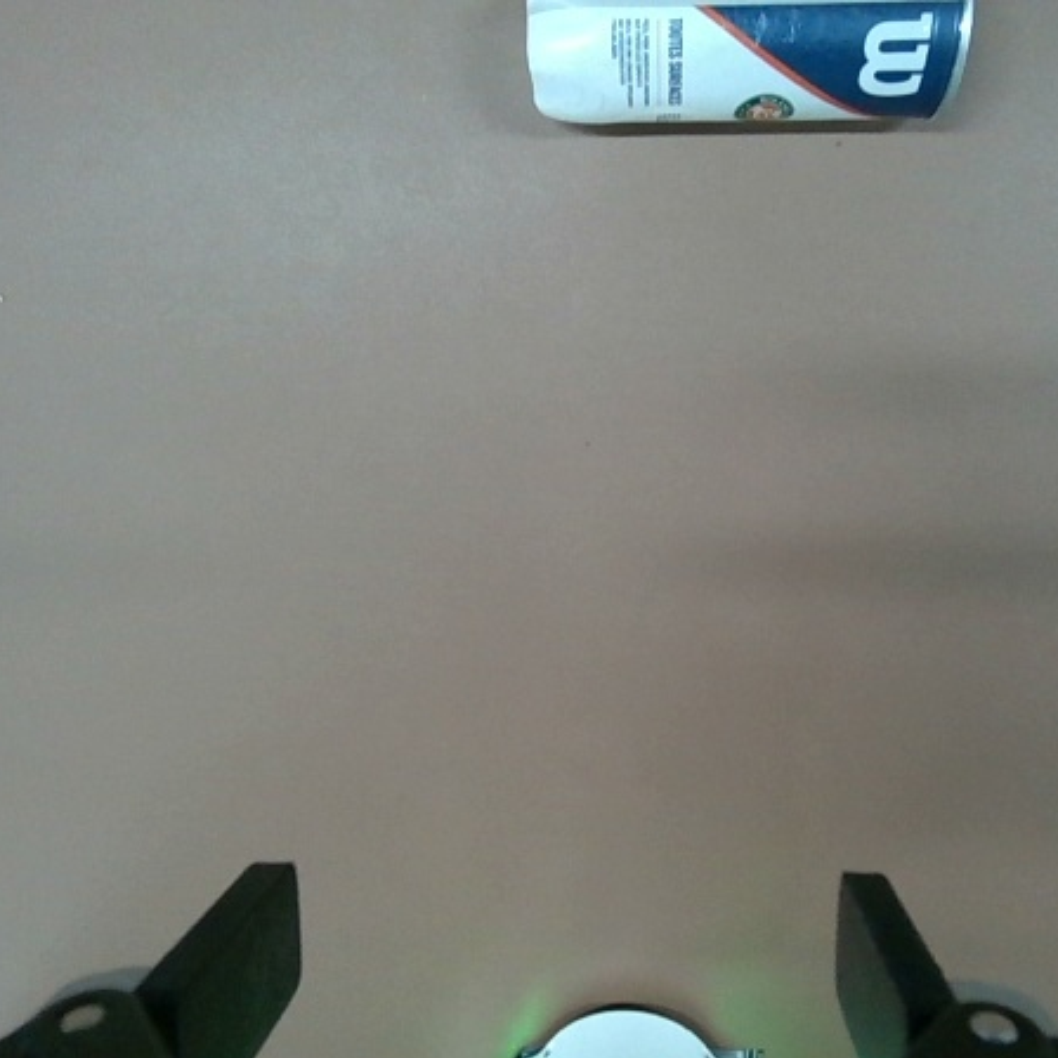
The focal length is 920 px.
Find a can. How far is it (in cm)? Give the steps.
Pixel: (612, 60)
Opposite edges: (530, 62), (964, 62)
Apparent size = 964 - 530 = 434 px
Physical size ≈ 20.9 cm
Depth = focal length · physical size / apparent size = 920 · 20.9 / 434 = 44.3 cm
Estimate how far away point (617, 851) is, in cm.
66.6
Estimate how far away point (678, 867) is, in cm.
67.0
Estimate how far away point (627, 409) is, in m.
0.56
